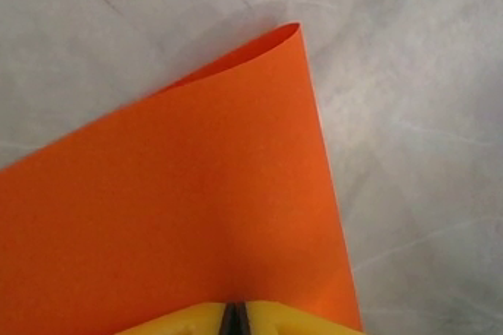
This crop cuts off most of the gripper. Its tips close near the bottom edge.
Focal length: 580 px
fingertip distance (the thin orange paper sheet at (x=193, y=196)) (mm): 27
